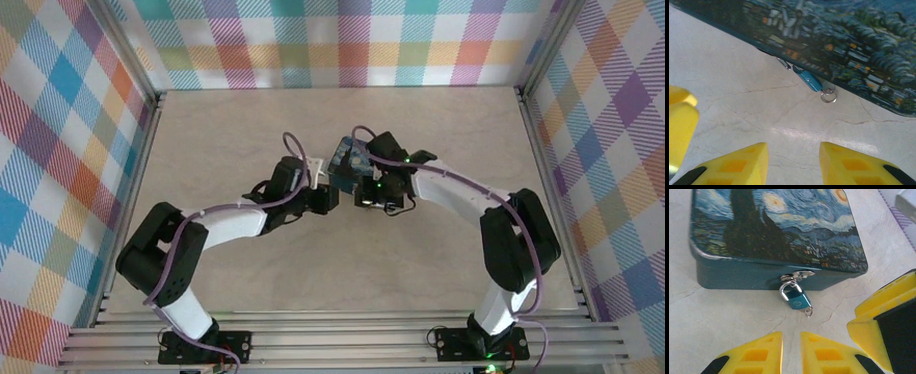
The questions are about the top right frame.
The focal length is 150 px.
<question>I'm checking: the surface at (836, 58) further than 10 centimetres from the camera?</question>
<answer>No</answer>
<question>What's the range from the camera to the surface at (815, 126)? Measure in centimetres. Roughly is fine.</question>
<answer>Around 16 centimetres</answer>
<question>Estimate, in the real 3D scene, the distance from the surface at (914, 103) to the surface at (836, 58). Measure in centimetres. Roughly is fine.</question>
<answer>Around 4 centimetres</answer>
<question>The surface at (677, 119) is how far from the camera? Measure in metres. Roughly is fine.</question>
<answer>Around 0.09 metres</answer>
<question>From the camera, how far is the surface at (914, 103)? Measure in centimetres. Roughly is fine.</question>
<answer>Around 6 centimetres</answer>
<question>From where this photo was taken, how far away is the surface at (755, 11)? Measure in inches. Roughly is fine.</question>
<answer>Around 3 inches</answer>
